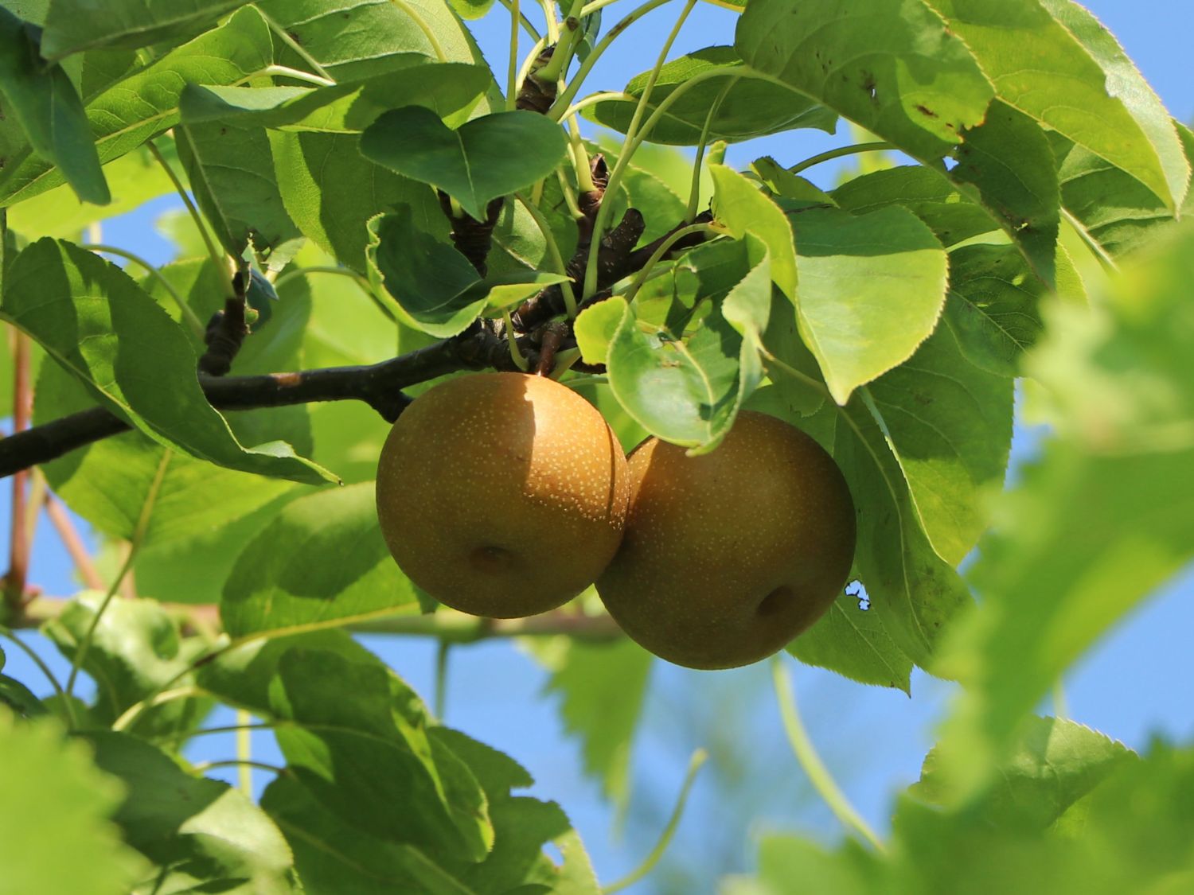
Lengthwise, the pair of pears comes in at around 13.5 centimetres.
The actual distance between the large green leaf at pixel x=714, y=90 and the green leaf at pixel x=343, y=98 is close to 13.3 centimetres.
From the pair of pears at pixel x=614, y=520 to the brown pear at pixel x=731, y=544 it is 3.4 centimetres.
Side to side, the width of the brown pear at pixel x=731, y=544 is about 7.6 centimetres.
